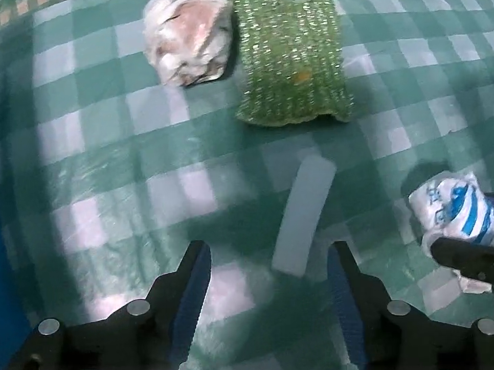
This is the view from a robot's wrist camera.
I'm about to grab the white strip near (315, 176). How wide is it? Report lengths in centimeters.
Somewhere near 2.0 centimeters.
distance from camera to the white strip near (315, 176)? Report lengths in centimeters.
The camera is 18.1 centimeters from the white strip near (315, 176).
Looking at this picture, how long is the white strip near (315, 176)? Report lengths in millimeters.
70 millimeters or so.
